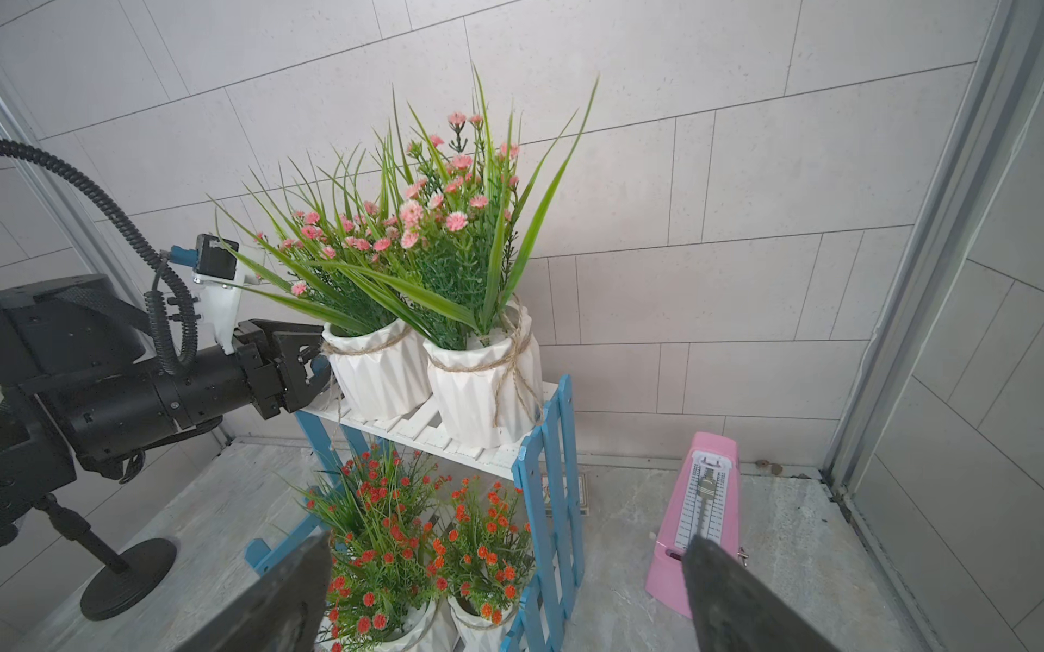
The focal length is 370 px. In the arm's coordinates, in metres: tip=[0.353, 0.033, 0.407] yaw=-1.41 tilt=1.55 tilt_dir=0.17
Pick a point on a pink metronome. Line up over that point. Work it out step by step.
Pink metronome: pixel (700, 508)
Where the gripper would land: below the image
Gap right in the image ≈ 0.153 m
Gap up in the image ≈ 0.197 m
Image right, in the arm's axes = (cos(yaw), sin(yaw)) = (cos(-1.41), sin(-1.41)) = (0.160, -0.987)
Image up, in the arm's axes = (-sin(yaw), cos(yaw)) = (0.987, 0.160)
Move = gap right · image right + gap up · image up = 0.153 · (0.160, -0.987) + 0.197 · (0.987, 0.160) = (0.219, -0.119) m
New position = tip + move = (0.353, 0.033) + (0.219, -0.119) = (0.572, -0.086) m
Length of the move = √(0.219² + (-0.119)²) = 0.249 m
Lined up already (within 0.02 m)? 0.249 ≥ 0.02, so no
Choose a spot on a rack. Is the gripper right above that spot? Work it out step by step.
Rack: pixel (556, 451)
Where the gripper would land: below the image
Gap right in the image ≈ 0.015 m
Gap up in the image ≈ 0.182 m
Image right, in the arm's axes = (cos(yaw), sin(yaw)) = (cos(-1.41), sin(-1.41)) = (0.160, -0.987)
Image up, in the arm's axes = (-sin(yaw), cos(yaw)) = (0.987, 0.160)
Move = gap right · image right + gap up · image up = 0.015 · (0.160, -0.987) + 0.182 · (0.987, 0.160) = (0.182, 0.014) m
New position = tip + move = (0.353, 0.033) + (0.182, 0.014) = (0.535, 0.047) m
Length of the move = √(0.182² + 0.014²) = 0.183 m
Lined up (within 0.02 m)? 0.183 ≥ 0.02, so no
